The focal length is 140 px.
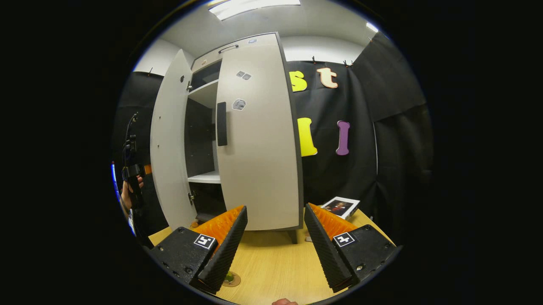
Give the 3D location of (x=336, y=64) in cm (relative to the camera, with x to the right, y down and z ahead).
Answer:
(68.2, -110.0, 98.5)

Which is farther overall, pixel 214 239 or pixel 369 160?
pixel 369 160

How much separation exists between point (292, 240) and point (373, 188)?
3.693 feet

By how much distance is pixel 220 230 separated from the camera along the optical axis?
0.300ft

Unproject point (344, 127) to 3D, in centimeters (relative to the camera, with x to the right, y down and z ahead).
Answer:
(58.6, -25.8, 95.4)

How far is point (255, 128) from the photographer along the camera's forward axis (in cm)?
36.1

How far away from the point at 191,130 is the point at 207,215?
0.51 metres

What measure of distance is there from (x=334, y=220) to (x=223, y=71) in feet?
1.77

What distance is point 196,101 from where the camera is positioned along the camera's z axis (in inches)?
24.39

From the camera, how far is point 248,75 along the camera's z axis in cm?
35.8

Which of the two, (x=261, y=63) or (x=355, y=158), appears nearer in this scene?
(x=261, y=63)

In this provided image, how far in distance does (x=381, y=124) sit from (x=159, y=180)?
166.9 cm

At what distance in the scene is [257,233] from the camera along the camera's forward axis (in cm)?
53.7

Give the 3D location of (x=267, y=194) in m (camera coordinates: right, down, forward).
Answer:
(-0.015, 0.127, 0.372)

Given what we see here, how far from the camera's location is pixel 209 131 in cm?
76.5

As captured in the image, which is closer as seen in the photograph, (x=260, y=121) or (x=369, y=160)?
(x=260, y=121)

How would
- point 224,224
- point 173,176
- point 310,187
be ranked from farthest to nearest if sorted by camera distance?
point 310,187, point 173,176, point 224,224

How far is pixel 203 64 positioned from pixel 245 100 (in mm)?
474

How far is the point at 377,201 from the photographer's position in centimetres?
100.6

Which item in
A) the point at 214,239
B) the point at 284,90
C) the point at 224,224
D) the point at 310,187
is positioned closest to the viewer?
the point at 214,239

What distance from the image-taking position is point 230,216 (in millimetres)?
120

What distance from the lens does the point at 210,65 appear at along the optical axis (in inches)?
18.79

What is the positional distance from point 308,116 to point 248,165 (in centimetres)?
70.8
